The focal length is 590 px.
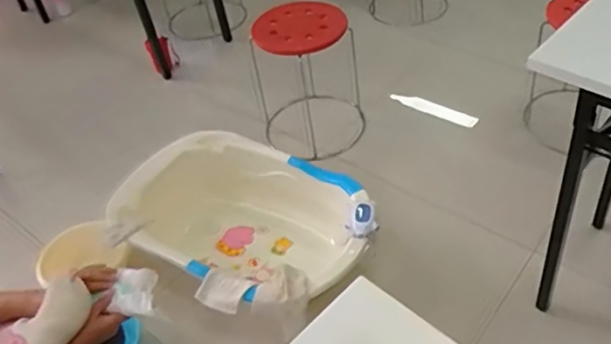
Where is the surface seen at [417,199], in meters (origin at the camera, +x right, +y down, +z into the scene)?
(0.364, 0.086, 1.887)

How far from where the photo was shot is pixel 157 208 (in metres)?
1.749

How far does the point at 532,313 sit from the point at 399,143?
0.743 metres

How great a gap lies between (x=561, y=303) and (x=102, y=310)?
1.086 m

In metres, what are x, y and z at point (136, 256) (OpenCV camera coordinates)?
(-0.429, 0.212, 1.613)

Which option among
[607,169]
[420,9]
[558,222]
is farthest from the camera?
[420,9]

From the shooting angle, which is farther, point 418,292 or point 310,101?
point 310,101

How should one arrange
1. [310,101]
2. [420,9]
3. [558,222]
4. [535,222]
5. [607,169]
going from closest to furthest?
1. [558,222]
2. [607,169]
3. [535,222]
4. [310,101]
5. [420,9]

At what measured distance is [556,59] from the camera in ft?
3.663

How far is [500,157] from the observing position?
5.993 feet

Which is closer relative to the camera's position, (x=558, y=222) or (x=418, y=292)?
(x=558, y=222)

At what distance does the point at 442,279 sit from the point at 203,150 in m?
0.784

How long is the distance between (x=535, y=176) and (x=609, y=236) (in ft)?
0.882

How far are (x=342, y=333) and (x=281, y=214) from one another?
1104 mm

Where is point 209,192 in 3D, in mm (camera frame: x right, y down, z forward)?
(-275, 55, 1784)

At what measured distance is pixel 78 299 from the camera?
3.556ft

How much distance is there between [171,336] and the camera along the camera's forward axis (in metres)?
1.607

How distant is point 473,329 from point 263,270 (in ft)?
1.915

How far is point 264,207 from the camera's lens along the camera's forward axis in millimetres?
1786

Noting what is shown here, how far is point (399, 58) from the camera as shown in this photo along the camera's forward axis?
93.29 inches

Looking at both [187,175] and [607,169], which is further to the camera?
[187,175]

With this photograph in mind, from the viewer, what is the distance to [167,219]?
1771 millimetres

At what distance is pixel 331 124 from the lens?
6.792 ft
